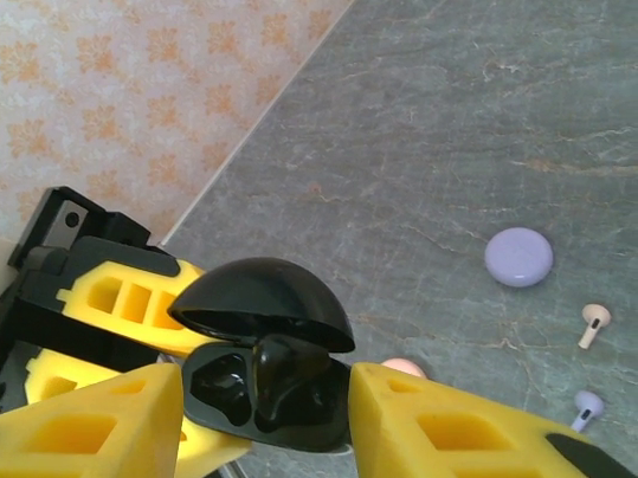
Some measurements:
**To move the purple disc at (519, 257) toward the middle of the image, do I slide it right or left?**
left

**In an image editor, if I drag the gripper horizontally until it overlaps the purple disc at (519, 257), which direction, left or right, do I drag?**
right

